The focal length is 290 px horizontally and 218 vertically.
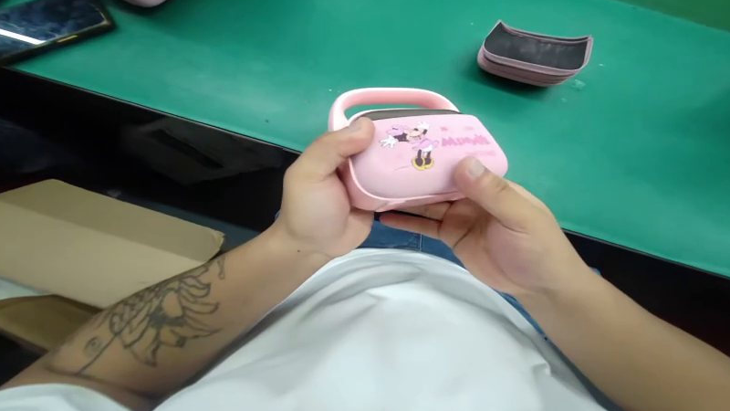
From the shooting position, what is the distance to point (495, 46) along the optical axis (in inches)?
10.71

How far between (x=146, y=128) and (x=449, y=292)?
31.73 inches

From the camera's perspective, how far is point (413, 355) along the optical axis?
20.7 centimetres

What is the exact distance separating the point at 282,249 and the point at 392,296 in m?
0.118

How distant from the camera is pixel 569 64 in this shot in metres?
0.270

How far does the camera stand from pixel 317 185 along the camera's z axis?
169 mm

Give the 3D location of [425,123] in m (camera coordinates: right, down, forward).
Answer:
(0.038, -0.068, 0.171)

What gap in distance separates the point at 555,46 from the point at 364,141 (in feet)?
0.977

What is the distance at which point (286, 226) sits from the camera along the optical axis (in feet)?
0.601

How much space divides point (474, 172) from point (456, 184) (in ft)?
0.045

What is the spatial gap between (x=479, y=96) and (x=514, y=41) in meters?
0.083

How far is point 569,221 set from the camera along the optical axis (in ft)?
1.052

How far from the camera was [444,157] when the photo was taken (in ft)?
0.536

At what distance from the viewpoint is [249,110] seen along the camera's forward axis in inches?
12.20

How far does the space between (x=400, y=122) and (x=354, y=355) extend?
189 mm

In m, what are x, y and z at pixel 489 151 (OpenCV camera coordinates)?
(0.079, -0.045, 0.173)

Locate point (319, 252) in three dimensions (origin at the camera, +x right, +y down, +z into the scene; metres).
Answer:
(-0.030, 0.041, 0.201)

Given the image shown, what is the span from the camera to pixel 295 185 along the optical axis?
17.0cm
